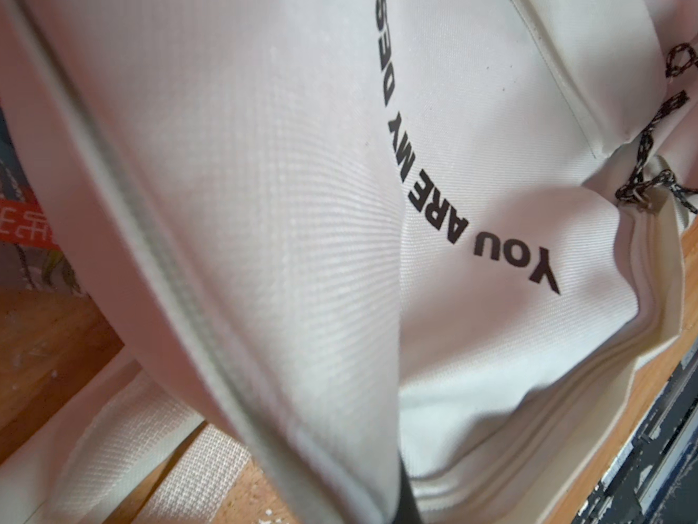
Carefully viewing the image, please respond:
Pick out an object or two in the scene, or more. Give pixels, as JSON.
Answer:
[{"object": "black zipper cords", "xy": [645, 151]}]

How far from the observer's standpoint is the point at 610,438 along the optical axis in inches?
9.82

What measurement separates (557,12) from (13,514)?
11.43 inches

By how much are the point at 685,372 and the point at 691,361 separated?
11 millimetres

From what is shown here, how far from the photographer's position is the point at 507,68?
170 mm

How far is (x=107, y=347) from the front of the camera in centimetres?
14.1

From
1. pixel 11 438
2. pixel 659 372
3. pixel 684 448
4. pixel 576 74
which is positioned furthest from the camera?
pixel 684 448

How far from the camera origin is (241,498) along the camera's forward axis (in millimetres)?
163

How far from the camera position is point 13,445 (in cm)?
13.4

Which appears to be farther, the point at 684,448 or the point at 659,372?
the point at 684,448

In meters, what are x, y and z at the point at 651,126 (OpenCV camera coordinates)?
(0.187, -0.078, 0.206)

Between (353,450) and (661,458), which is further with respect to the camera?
(661,458)

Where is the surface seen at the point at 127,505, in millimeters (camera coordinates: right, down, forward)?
(-83, 85, 143)

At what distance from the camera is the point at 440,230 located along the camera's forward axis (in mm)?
157

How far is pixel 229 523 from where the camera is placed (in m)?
0.16

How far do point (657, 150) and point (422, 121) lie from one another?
0.543 ft

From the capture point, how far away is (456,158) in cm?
16.1

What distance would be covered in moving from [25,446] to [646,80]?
0.33 m
